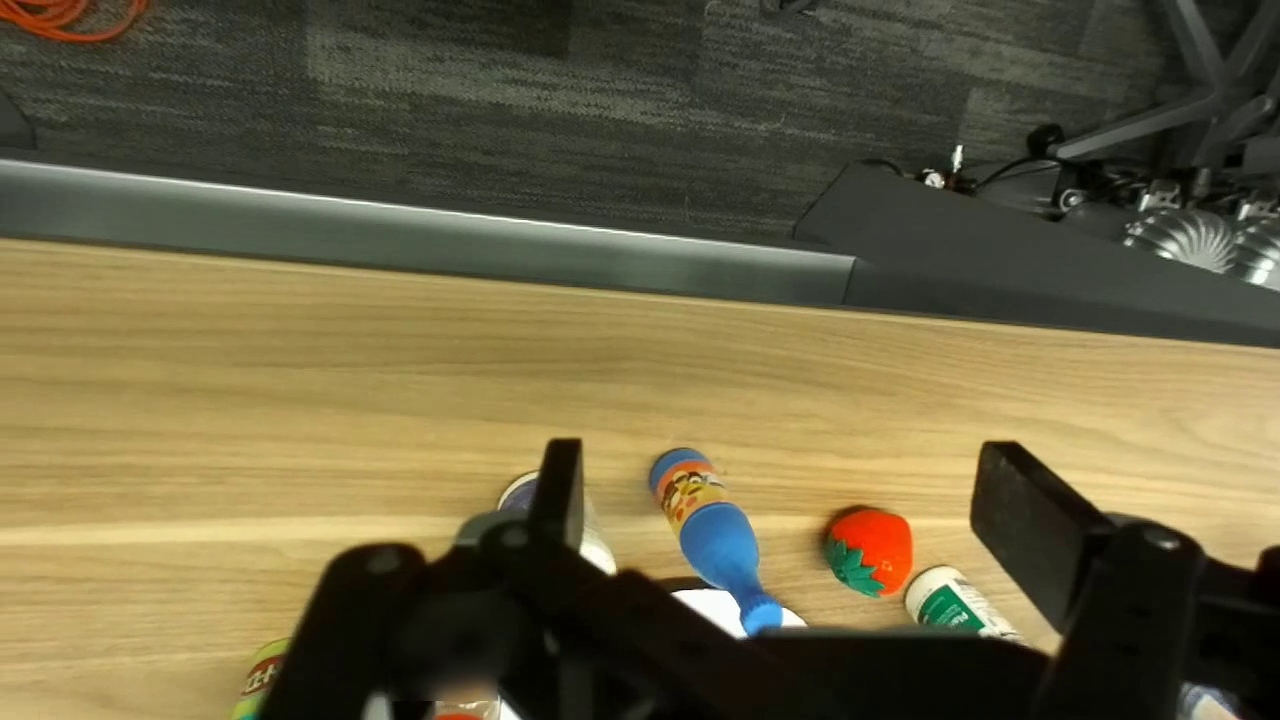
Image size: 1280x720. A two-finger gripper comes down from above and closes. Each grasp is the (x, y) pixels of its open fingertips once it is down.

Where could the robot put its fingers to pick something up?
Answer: [[815, 579], [911, 500]]

